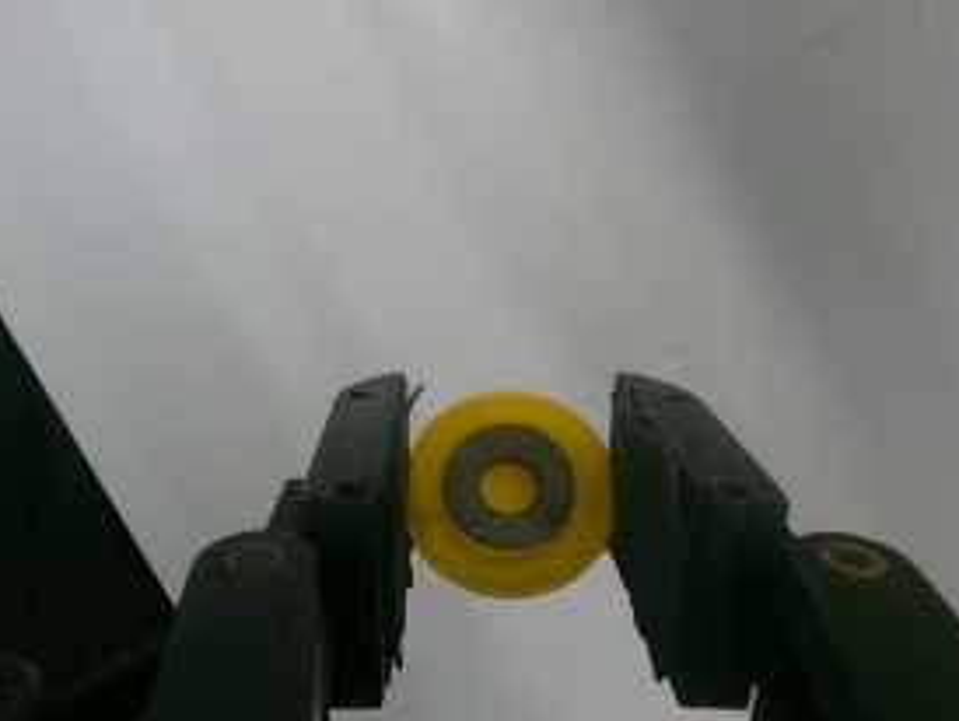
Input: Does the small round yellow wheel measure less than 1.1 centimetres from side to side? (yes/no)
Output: No.
